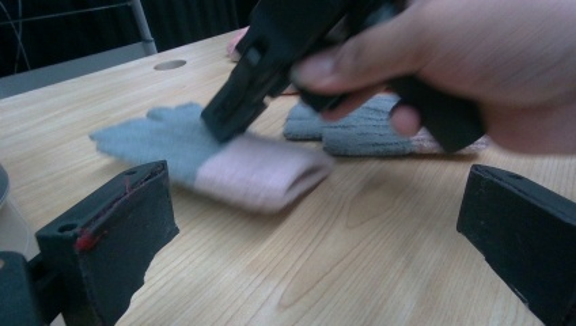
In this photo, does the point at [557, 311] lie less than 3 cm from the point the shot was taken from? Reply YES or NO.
NO

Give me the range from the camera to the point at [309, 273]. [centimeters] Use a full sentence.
The range from the camera to the point at [309, 273] is 14.7 cm.

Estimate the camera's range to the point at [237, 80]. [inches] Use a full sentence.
Looking through the camera, the point at [237, 80] is about 6.0 in away.

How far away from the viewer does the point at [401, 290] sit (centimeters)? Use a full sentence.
The distance between the lens and the point at [401, 290] is 13.6 cm.

